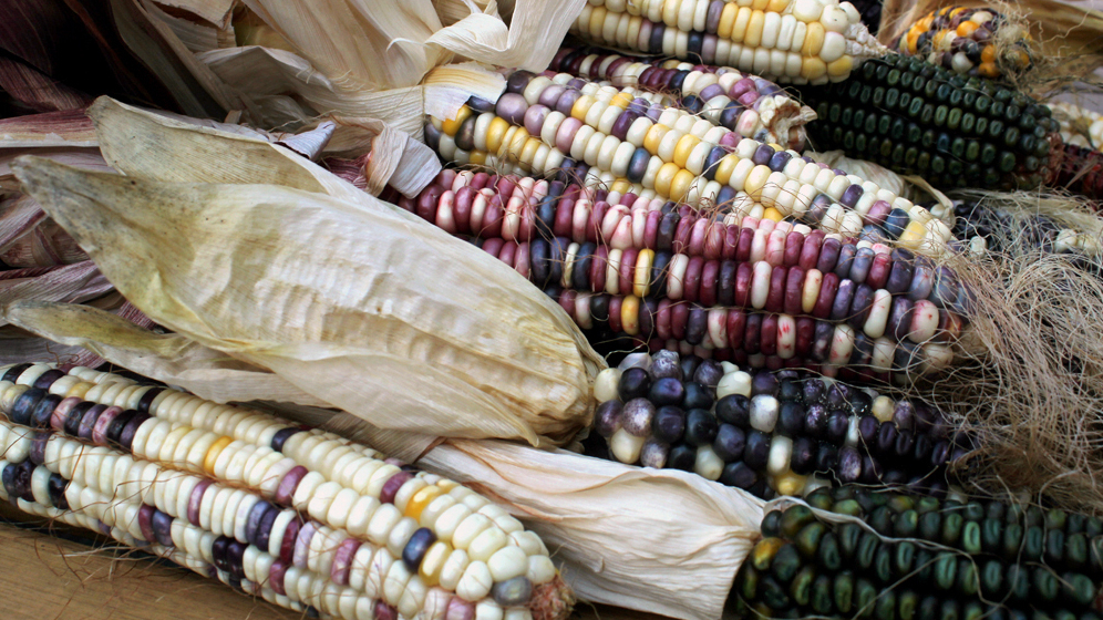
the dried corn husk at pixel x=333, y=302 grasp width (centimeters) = 4.6
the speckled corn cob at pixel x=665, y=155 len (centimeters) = 14.9
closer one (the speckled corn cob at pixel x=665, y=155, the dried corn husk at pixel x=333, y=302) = dried corn husk
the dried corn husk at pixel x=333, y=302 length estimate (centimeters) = 14.2
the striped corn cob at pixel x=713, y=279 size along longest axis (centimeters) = 14.3
